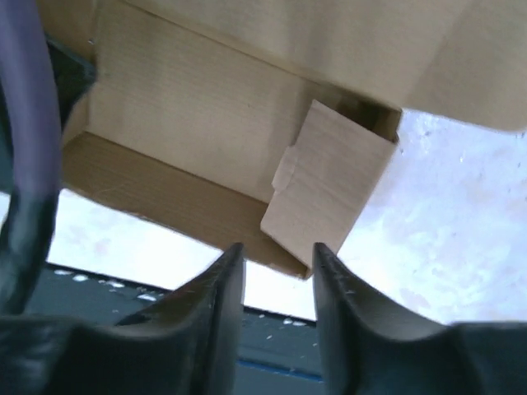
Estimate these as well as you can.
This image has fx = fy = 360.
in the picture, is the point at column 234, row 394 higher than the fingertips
No.
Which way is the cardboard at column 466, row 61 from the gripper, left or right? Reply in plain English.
To bring the tool in line with the cardboard at column 466, row 61, nudge it right.
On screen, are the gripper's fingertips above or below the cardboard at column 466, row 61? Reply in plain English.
The gripper's fingertips appear below the cardboard at column 466, row 61 in the image.
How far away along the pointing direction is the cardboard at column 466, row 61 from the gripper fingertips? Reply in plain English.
The remaining forward travel before the fingers are even with the cardboard at column 466, row 61 is 0.037 meters.
